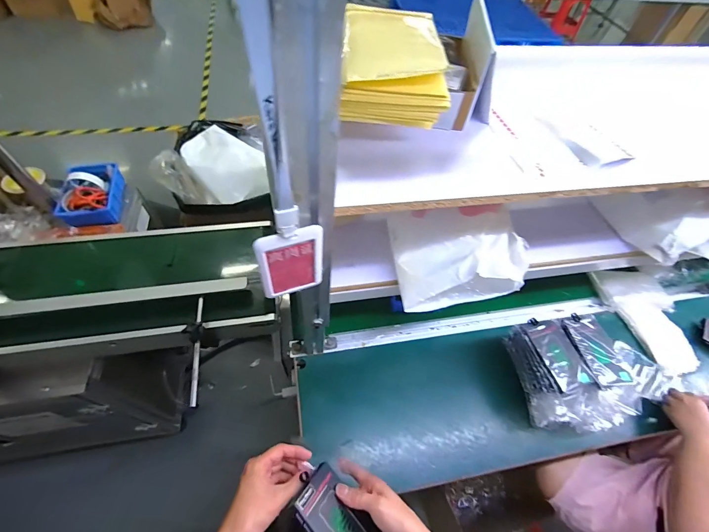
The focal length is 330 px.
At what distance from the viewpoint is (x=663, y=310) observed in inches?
34.33

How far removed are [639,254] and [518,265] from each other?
339 mm

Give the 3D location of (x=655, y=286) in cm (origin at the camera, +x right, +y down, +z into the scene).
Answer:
(83.8, 5.6, 92.2)

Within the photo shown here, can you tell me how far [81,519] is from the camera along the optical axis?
3.693 feet

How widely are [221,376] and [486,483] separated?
3.471ft

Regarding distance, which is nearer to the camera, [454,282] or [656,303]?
[454,282]

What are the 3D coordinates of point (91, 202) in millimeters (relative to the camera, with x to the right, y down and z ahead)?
(-710, -170, 896)

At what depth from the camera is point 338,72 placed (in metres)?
0.216

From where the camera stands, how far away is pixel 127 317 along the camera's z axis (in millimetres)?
801

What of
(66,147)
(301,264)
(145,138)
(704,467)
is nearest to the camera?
(301,264)

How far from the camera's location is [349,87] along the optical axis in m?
0.379

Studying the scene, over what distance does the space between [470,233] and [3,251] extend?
107.5cm

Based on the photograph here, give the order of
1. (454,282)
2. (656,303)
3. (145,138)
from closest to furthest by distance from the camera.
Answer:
(454,282), (656,303), (145,138)

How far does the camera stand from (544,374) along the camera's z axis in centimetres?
65.3

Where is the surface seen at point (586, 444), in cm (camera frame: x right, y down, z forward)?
(51.2, 39.5, 73.3)

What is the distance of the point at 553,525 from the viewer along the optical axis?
1038 mm

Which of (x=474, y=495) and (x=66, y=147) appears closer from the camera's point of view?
(x=474, y=495)

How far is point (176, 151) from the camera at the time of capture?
4.002 feet

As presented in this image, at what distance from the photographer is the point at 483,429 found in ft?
2.324

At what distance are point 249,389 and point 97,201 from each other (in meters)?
0.903

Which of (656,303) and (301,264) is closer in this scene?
(301,264)

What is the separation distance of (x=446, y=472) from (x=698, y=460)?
0.470m

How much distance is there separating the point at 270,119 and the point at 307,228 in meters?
0.125
